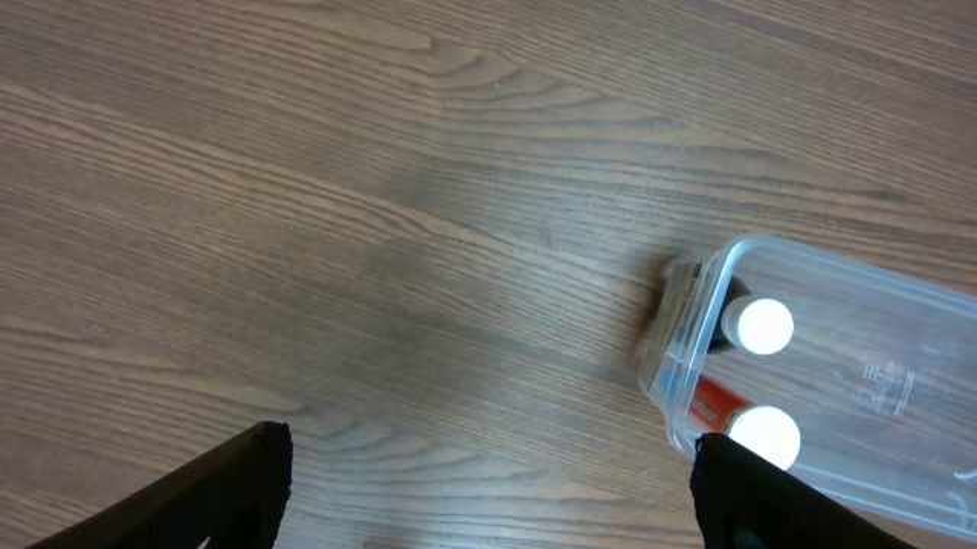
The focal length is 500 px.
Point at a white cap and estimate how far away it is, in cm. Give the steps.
Location: (757, 321)
Endpoints: (724, 313), (791, 335)
Apparent size = sqrt((791 - 724)**2 + (335 - 313)**2) = 71 px
Physical size ~ 3.5 cm
Distance from the camera = focal length * physical size / apparent size = 500 * 3.5 / 71 = 24.6 cm
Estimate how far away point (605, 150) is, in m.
0.367
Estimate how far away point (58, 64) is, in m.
0.351
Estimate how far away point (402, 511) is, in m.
0.372
